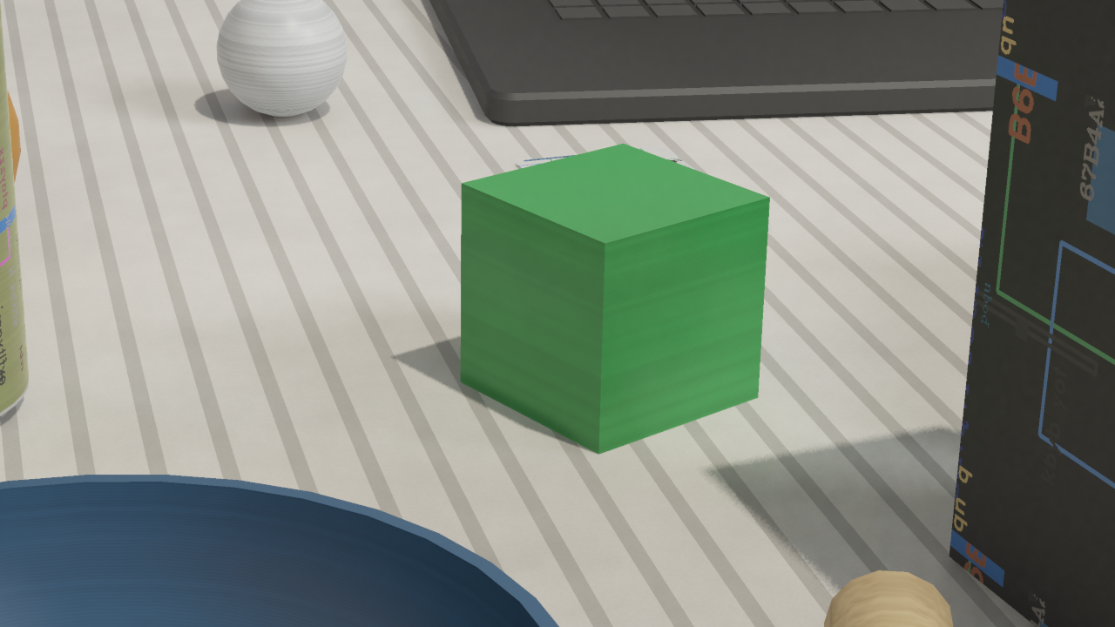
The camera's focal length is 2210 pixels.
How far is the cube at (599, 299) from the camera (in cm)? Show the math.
Actual size ~ 7.5 cm
Edges: (461, 299), (763, 299)
Apparent size = 763 - 461 = 302 px
Distance from the camera = focal length * actual size / apparent size = 2210 * 7.5 / 302 = 54.9 cm
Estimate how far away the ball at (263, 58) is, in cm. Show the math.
Actual size ~ 4.4 cm
Edges: (217, 58), (346, 58)
Apparent size = 346 - 217 = 129 px
Distance from the camera = focal length * actual size / apparent size = 2210 * 4.4 / 129 = 75.4 cm
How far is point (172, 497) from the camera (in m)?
0.403
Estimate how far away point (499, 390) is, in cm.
55.2
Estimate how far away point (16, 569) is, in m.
0.401
